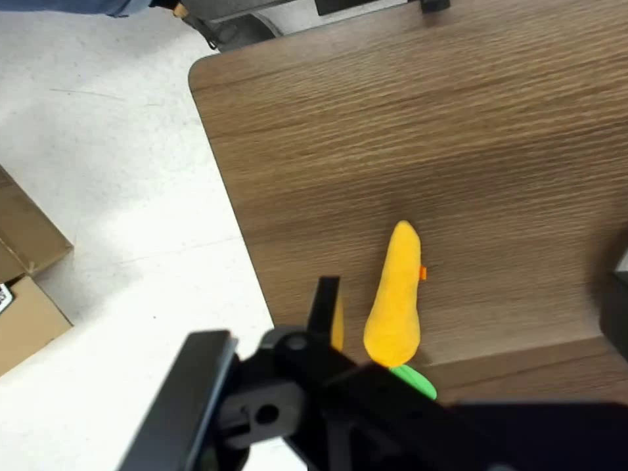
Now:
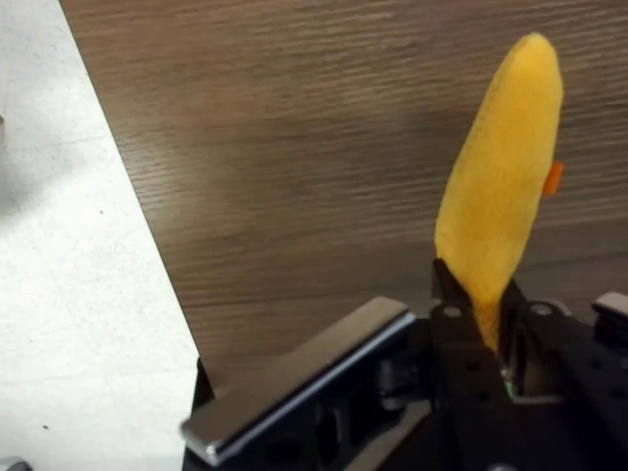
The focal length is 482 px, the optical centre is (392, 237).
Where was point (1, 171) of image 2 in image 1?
[68, 289]
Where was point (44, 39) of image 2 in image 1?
[111, 181]
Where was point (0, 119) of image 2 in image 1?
[71, 247]
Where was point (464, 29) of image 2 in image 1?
[462, 255]
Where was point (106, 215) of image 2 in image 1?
[157, 319]
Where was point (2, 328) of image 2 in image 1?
[59, 428]
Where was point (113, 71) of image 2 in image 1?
[276, 285]
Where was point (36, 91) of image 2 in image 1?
[102, 222]
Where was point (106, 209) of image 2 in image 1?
[158, 313]
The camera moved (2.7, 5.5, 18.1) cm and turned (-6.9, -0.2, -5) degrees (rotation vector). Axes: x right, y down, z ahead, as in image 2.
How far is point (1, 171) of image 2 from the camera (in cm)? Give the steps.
Same point in image 1: (68, 289)
Lens distortion: small
Corrected for the turn = (68, 289) rotated by (6.9, 0.2, 5) degrees = (70, 203)
Parallax in x = 70 - 1 = 69 px
Pixels from centre = 70 - 392 = -322 px
Depth = (focal length * move right - pixels from centre * move ahead) / parallax = (482 * 2.7 - (-322) * 18.1) / 69 = (1301.4 - (-5828.2)) / 69 = 7129.6 / 69 = 103.3 cm
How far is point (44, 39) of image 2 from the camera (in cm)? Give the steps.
Same point in image 1: (111, 181)
Lens distortion: small
Corrected for the turn = (111, 181) rotated by (6.9, 0.2, 5) degrees = (115, 96)
Parallax in x = 115 - 44 = 71 px
Pixels from centre = 115 - 392 = -277 px
Depth = (focal length * move right - pixels from centre * move ahead) / parallax = (482 * 2.7 - (-277) * 18.1) / 71 = (1301.4 - (-5013.7)) / 71 = 6315.1 / 71 = 88.9 cm
